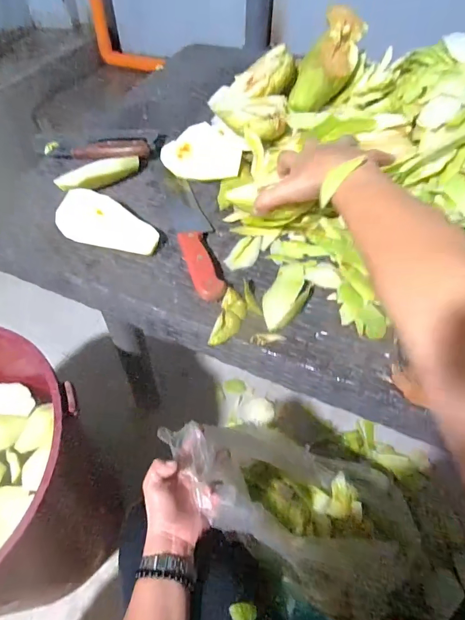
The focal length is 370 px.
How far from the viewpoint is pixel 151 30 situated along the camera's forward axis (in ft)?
5.258

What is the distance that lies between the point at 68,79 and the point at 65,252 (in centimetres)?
147.6

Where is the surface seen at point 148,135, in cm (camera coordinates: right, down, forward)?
(-14.0, -28.3, 59.1)

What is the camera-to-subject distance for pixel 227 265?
448 mm

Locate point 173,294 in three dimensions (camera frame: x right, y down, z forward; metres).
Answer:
(-0.071, -0.018, 0.424)

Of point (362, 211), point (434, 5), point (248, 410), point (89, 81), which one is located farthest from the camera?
point (89, 81)

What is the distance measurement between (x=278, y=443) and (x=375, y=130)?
559 mm

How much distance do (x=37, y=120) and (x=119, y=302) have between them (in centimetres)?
145.0

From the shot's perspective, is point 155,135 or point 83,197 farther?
point 155,135

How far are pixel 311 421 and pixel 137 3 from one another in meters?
1.766

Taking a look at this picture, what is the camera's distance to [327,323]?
40.5 centimetres

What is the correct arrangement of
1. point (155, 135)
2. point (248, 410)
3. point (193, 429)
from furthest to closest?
point (248, 410)
point (155, 135)
point (193, 429)

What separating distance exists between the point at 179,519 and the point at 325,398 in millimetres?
230

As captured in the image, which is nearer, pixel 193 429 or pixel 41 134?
pixel 193 429

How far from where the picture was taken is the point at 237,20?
1598mm

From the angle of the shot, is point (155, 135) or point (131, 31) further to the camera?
point (131, 31)

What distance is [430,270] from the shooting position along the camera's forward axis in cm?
25.9

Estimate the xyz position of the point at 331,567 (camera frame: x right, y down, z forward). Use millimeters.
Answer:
(145, 392, 579)

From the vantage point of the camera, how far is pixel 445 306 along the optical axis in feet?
0.814

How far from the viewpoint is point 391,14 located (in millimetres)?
1249

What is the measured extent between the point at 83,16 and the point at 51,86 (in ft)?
1.435

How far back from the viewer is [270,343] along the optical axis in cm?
38.4

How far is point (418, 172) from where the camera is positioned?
47.4cm
